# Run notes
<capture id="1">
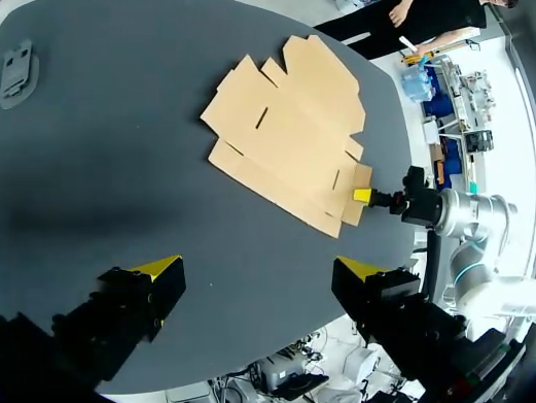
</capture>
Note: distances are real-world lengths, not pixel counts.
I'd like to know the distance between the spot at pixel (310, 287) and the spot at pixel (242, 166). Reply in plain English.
The distance is about 24.8 centimeters.
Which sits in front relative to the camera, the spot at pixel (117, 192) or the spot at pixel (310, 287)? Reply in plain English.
The spot at pixel (117, 192) is closest.
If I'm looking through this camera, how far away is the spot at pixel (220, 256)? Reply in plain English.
Roughly 28.5 centimeters from the viewpoint.
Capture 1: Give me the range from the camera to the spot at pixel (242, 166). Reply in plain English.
29.9 centimeters.
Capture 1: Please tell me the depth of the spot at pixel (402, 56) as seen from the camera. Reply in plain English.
I'd estimate 281.9 centimeters.
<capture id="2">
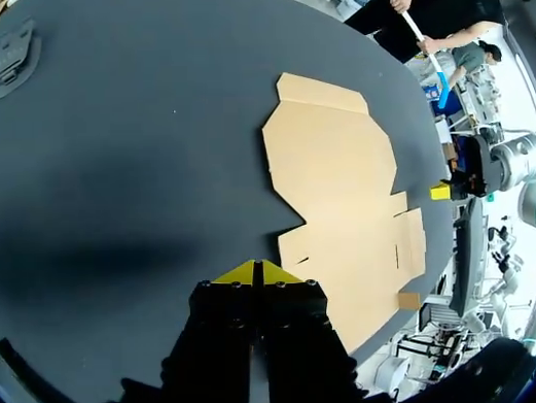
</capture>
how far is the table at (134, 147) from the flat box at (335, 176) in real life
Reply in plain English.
Looks like 22.0 centimeters.
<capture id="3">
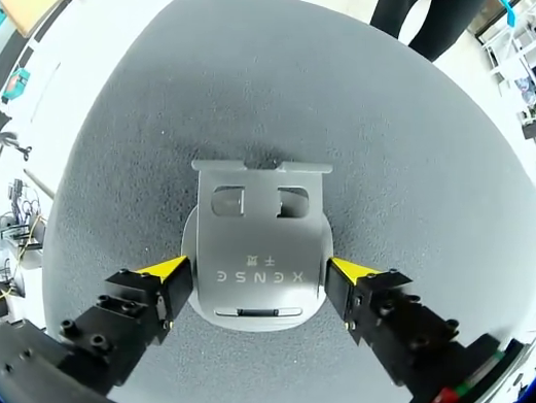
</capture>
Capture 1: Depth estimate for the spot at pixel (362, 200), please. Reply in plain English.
Approximately 40.5 centimeters.
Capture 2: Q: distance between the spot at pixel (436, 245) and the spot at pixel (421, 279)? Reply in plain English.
Around 12.3 centimeters, point to point.
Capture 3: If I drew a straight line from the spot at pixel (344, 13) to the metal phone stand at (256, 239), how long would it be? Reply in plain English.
I'd say 19.1 centimeters.
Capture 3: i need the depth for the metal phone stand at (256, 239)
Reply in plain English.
9.7 centimeters.
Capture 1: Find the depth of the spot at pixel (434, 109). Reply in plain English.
About 291.2 centimeters from the camera.
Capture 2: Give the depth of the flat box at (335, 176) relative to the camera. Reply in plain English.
The depth is 25.5 centimeters.
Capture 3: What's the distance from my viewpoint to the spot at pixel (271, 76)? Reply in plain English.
Depth: 11.8 centimeters.
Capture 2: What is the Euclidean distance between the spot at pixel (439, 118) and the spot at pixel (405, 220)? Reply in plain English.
Approximately 402.1 centimeters.
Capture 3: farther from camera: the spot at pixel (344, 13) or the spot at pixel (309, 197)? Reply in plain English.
My answer is the spot at pixel (344, 13).
